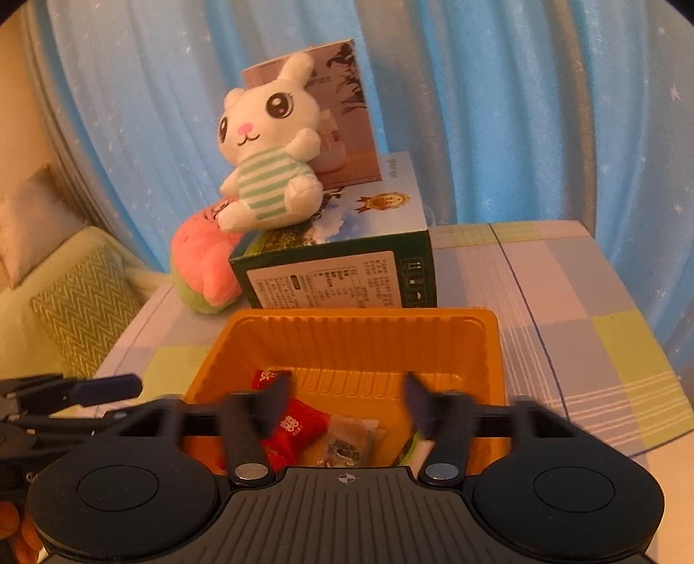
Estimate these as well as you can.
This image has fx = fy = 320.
Is point 199,83 at less than 840 mm from the camera?
[A] No
[B] Yes
Answer: B
Depth estimate for point 102,219, please.
[A] 1062 mm
[B] 647 mm
Answer: A
Measure the straight-line distance from point 564,112 to point 102,219.
[A] 5605 mm
[B] 806 mm
[C] 1539 mm
[D] 2937 mm
Answer: C
Seen from the camera, which is farther off, point 614,306 or point 564,112?
[A] point 564,112
[B] point 614,306
Answer: A
What's the camera depth reading for point 463,416?
[A] 45 mm
[B] 80 mm
[C] 25 mm
[D] 14 mm
Answer: B
Of the two, point 271,182 and point 565,293, which is closest to the camera?
[A] point 565,293
[B] point 271,182
Answer: B
